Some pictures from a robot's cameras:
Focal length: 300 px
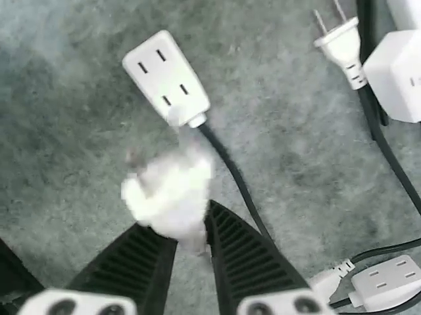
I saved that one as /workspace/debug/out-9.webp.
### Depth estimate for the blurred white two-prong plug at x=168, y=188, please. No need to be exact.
11 cm

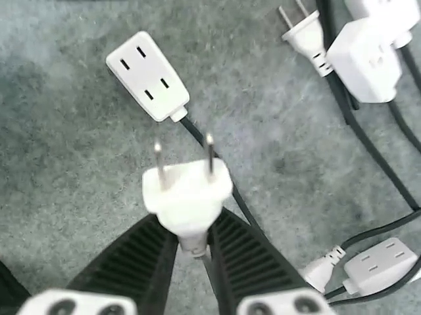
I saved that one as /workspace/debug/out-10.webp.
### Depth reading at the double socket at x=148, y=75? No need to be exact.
17 cm

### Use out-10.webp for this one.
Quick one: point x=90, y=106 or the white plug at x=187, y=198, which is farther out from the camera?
point x=90, y=106

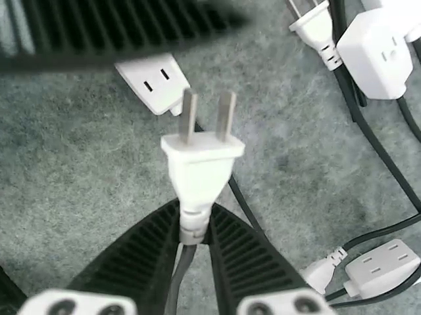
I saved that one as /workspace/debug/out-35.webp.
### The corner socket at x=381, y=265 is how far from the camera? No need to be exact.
22 cm

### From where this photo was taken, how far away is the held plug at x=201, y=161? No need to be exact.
10 cm

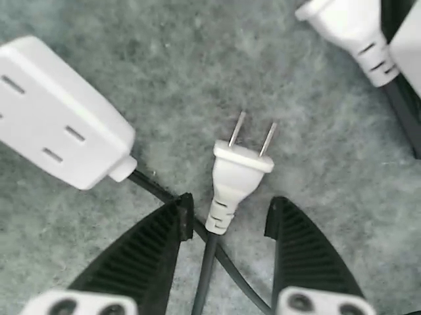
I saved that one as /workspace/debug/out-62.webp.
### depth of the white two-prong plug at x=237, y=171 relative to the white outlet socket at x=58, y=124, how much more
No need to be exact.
2 cm

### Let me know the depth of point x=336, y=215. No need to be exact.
13 cm

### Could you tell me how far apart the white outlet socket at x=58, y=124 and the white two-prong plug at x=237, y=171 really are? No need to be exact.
6 cm

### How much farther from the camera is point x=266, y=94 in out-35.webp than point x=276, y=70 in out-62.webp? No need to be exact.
9 cm

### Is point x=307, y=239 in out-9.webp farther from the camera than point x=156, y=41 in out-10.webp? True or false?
true

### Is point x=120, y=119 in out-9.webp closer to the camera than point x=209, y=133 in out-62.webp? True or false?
false

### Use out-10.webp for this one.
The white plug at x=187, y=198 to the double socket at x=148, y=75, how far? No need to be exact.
10 cm

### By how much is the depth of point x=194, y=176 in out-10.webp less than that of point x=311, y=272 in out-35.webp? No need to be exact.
12 cm

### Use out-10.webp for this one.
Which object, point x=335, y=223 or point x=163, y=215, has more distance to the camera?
point x=335, y=223

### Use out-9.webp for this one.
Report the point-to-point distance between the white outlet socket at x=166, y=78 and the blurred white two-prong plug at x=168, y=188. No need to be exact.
8 cm

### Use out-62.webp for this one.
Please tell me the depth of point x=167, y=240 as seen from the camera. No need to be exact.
10 cm

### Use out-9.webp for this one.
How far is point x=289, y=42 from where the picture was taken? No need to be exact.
18 cm

